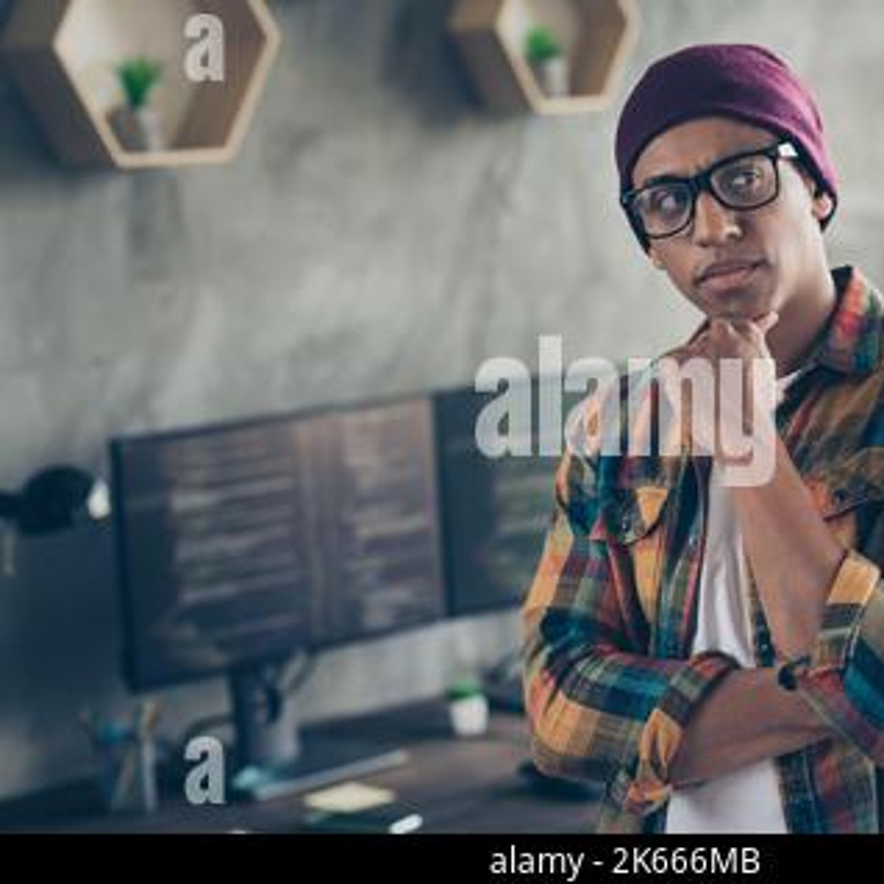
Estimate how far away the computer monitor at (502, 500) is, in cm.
542.3
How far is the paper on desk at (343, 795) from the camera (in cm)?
482.7
